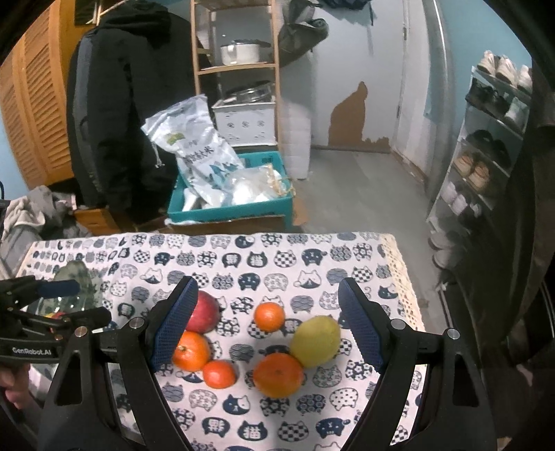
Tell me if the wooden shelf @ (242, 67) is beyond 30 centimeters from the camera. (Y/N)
Y.

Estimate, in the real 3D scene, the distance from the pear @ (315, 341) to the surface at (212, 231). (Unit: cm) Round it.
Estimated: 43 centimeters.

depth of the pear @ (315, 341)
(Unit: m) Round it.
Approximately 0.25 meters.

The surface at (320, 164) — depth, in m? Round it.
I'd estimate 1.41 meters.

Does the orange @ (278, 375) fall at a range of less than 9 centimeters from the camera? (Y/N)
N.

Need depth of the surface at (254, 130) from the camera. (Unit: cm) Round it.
Its depth is about 72 centimeters.

